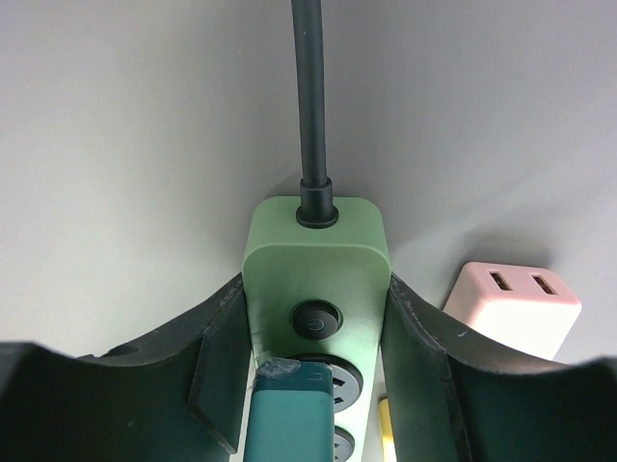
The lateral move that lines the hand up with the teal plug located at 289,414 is 7 millimetres to the left.
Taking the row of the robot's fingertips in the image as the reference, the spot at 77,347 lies below it.
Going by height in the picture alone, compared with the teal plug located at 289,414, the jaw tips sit higher.
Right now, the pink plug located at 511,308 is 72 millimetres from the gripper tips.
